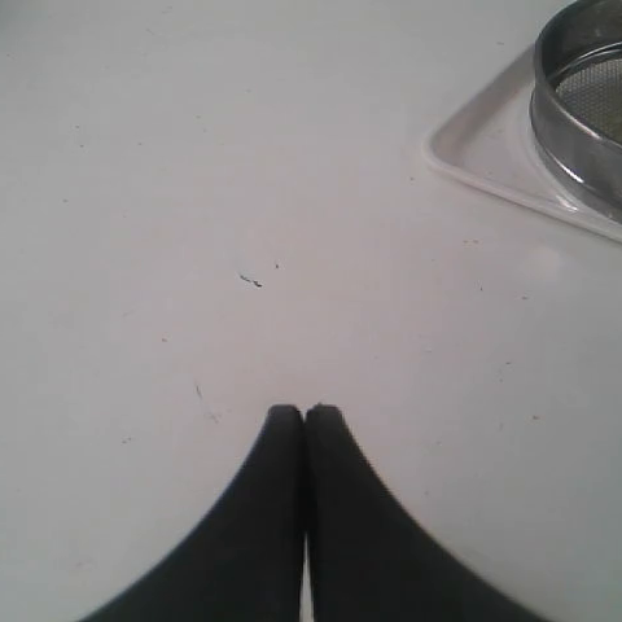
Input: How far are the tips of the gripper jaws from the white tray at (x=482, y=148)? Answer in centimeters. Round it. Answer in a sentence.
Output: The distance separating the white tray at (x=482, y=148) from the fingertips is 31 centimeters.
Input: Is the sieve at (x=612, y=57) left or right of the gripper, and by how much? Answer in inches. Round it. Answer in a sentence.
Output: The lateral shift required before the jaws line up with the sieve at (x=612, y=57) is 8 inches to the right.
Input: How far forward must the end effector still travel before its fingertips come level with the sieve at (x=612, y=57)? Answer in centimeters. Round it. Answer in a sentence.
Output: Depth-wise, along the approach, the sieve at (x=612, y=57) lies in front of the fingers by 35 centimeters.
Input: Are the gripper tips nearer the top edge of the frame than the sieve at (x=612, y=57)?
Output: No.
